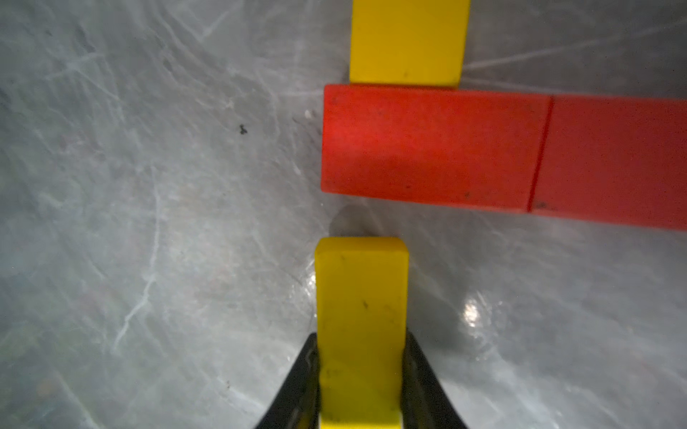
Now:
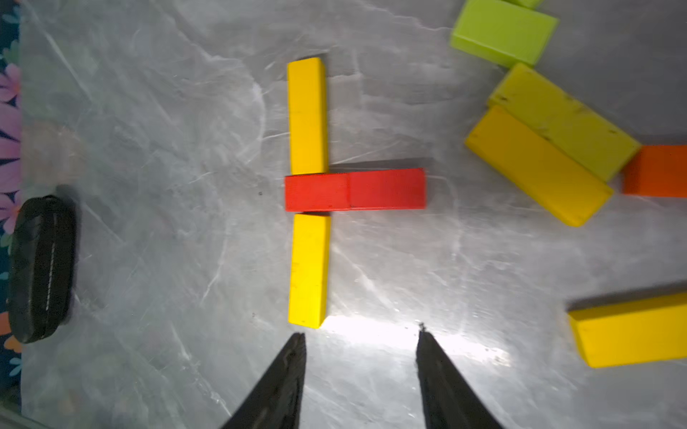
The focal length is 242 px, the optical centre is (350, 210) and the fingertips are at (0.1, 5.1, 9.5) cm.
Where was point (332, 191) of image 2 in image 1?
[481, 149]
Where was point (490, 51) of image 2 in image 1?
out of view
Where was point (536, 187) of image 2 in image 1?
out of view
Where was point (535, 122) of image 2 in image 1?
out of view
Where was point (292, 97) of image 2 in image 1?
out of view
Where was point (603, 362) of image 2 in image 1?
out of view
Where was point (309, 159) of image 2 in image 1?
[416, 47]
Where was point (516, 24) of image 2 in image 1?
out of view
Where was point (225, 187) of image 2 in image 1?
[147, 102]
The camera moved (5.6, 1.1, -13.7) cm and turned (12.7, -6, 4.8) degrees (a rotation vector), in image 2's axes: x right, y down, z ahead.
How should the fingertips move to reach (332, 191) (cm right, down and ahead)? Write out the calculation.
Match in image 1: (481, 149)
Lens distortion: small
With the camera's turn undone = (481, 149) rotated by (-12.7, 6, -4.8) degrees = (507, 190)
Shift in x = 507 - 332 = 175 px
Pixels from centre = 507 - 350 = 157 px
Depth = (focal length * move right - pixels from centre * move ahead) / shift = (242 * 5.6 - 157 * (-13.7)) / 175 = (1355.2 - (-2150.9)) / 175 = 3506.1 / 175 = 20.0 cm
Right of the camera = (x - centre x) * depth / focal length = (332 - 350) * 20.0 / 242 = -1.5 cm
Down from the camera = (y - centre y) * depth / focal length = (191 - 210) * 20.0 / 242 = -1.6 cm
Offset = (right, down, depth) - fingertips = (-1.5, -1.6, 20.0) - (0.1, 5.1, 9.5) = (-1.6, -6.7, 10.5) cm
If I closed now, would that point be between the fingertips? no
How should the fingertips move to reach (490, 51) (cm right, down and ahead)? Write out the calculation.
Match in image 1: out of view, so can't triangulate
Depth: about 17.3 cm
Right of the camera: about 10.0 cm
Down from the camera: about -10.7 cm
Offset = (right, down, depth) - fingertips = (10.0, -10.7, 17.3) - (0.1, 5.1, 9.5) = (9.9, -15.8, 7.8) cm
If I closed now, would that point be between the fingertips? no
